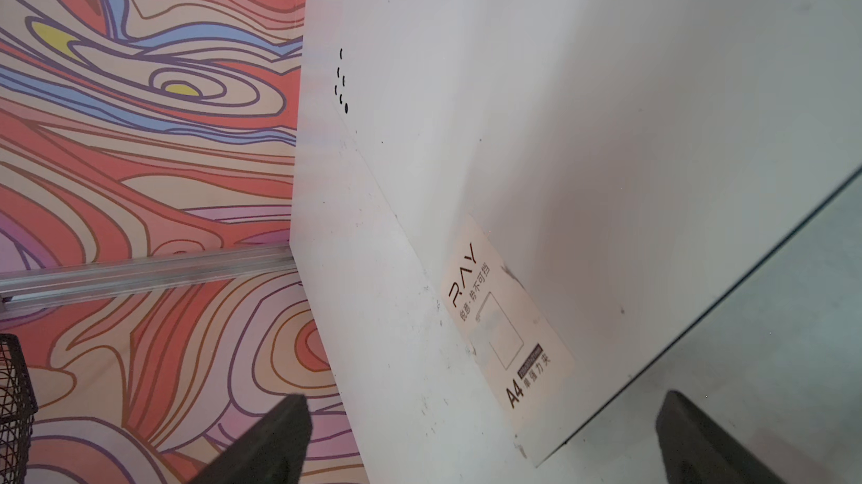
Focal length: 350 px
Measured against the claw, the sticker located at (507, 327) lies right.
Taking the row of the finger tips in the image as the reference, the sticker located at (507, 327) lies above it.
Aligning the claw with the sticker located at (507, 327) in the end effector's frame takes 18 mm to the right and 44 mm down.
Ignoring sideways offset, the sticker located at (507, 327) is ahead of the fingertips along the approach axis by 80 mm.
